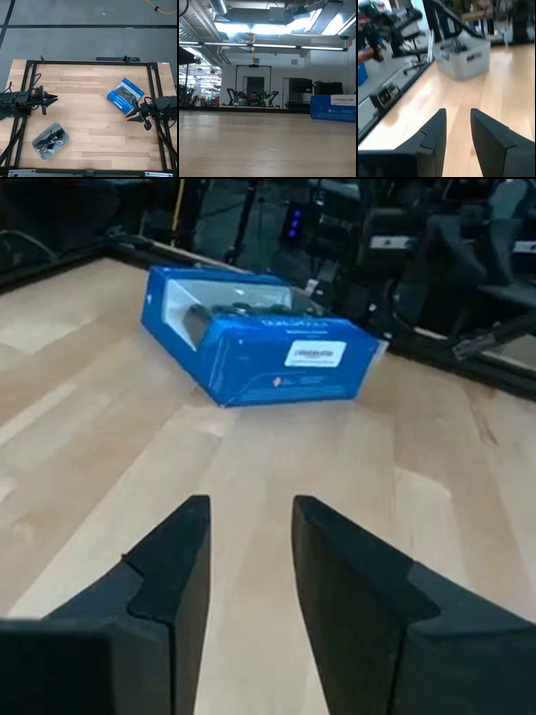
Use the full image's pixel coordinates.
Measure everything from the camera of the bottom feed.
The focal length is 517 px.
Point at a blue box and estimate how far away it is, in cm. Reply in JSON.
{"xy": [261, 340], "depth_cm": 44.2}
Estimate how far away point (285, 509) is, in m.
0.361
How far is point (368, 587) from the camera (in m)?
0.067
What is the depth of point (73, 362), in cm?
46.8
